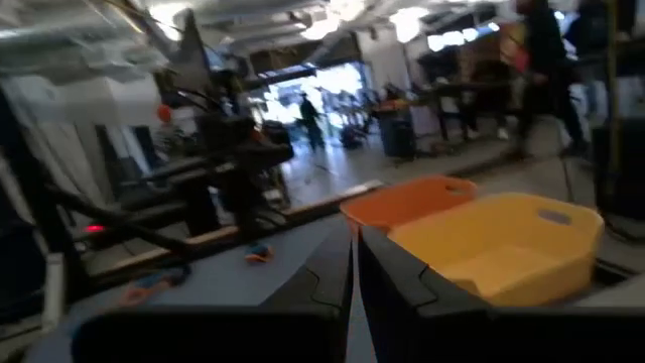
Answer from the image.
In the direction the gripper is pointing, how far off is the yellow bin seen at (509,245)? 29.7 centimeters forward.
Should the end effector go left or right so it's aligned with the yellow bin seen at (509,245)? The yellow bin seen at (509,245)? right.
